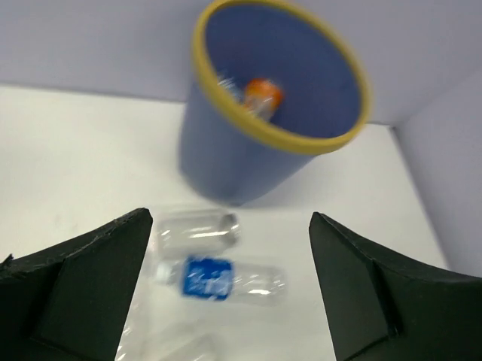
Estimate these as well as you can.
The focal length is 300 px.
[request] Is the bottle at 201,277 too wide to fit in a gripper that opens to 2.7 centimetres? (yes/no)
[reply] yes
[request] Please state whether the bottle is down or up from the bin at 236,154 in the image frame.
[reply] down
